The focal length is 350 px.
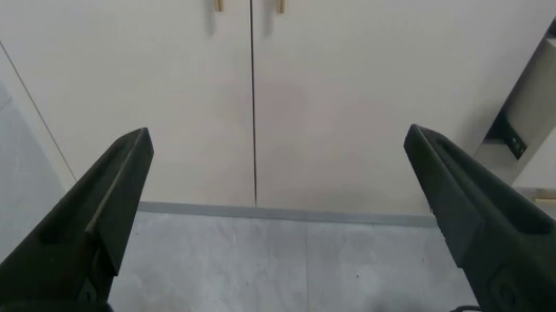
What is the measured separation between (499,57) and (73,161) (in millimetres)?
786

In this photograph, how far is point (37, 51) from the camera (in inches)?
20.15

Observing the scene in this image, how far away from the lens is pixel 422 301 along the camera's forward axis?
2.442 feet

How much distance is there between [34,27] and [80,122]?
0.595 feet

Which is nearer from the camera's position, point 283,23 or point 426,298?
point 283,23

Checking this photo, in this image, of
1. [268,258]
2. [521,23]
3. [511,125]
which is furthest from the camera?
[268,258]

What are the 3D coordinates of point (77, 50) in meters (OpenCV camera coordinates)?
(-0.316, -0.167, 0.510)

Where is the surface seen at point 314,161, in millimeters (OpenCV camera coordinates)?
(71, 12, 673)

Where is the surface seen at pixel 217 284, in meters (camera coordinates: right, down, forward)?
(-0.134, 0.285, 0.747)

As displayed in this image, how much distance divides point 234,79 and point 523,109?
0.456 metres

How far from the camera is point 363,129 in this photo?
0.616 m

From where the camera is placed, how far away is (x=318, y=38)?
50.2 centimetres

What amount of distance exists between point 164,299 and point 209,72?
19.61 inches

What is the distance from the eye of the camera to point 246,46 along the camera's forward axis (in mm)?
510

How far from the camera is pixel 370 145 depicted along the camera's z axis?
25.33 inches

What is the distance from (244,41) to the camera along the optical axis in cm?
50.4

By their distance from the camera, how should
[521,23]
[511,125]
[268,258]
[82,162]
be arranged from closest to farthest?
[521,23] → [511,125] → [82,162] → [268,258]

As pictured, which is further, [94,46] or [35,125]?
[35,125]

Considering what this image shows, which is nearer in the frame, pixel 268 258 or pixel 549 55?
pixel 549 55

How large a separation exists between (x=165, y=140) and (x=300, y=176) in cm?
27.8

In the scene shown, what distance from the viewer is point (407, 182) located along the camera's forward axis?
71.1 cm

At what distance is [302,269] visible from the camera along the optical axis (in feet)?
2.556

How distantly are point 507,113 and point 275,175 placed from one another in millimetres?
420
